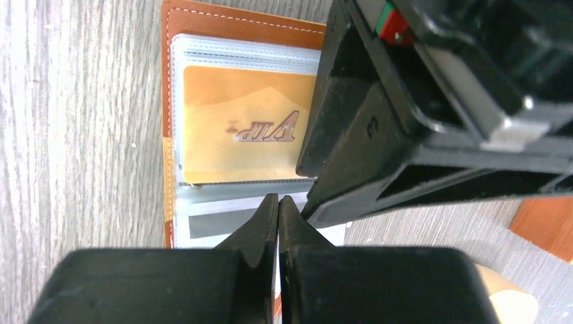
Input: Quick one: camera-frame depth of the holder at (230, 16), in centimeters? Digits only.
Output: 11.5
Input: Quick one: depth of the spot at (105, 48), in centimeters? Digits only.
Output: 11.6
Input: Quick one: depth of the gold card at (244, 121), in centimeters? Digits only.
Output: 12.8
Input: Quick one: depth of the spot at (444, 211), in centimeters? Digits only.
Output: 22.6
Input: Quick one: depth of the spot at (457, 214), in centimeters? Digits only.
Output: 23.2
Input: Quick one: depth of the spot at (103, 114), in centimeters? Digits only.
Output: 12.4
